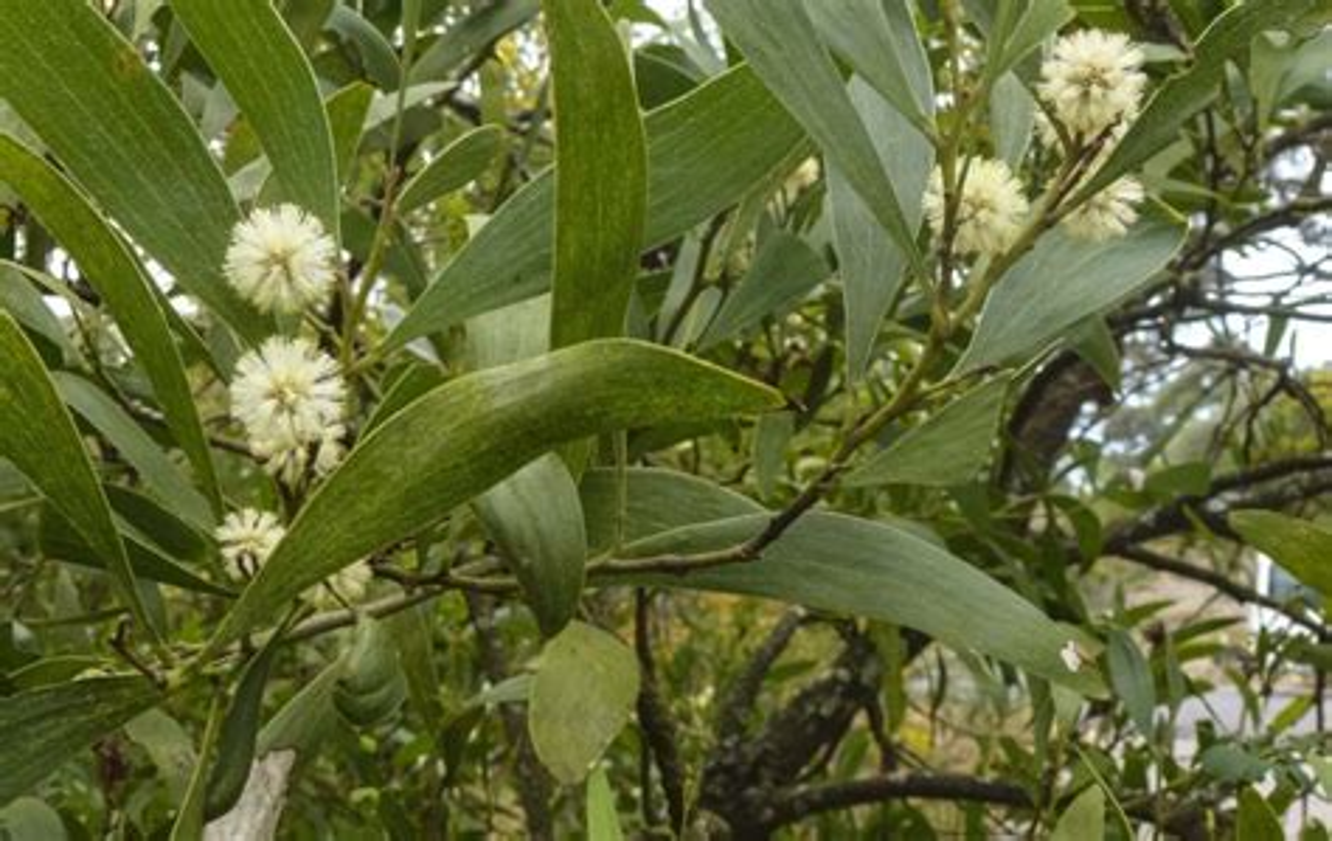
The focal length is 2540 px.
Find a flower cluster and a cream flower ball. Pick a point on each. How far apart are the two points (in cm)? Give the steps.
Flower cluster: pixel (1091, 130), depth ≈ 24.1 cm
Cream flower ball: pixel (290, 406), depth ≈ 23.0 cm
Difference in the image plane ≈ 7.9 cm
Depth difference = 24.1 - 23.0 = 1.1 cm
Total distance = √(difference in the image plane² + depth difference²) = √(7.9² + 1.1²) = 8.0 cm
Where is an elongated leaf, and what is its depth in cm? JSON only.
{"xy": [484, 448], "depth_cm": 20.4}
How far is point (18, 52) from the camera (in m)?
0.217
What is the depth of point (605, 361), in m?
0.199
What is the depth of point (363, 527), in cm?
20.8
